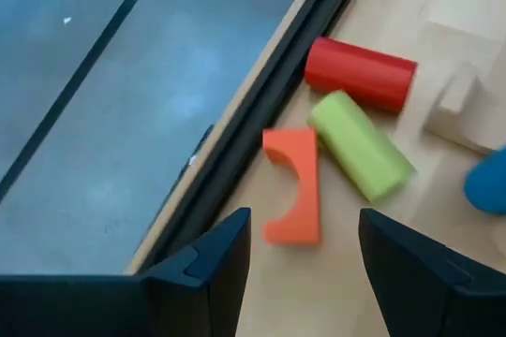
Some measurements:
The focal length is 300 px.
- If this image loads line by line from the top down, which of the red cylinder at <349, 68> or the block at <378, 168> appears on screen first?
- The red cylinder.
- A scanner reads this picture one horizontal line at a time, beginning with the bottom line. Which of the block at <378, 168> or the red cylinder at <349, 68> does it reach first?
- The block.
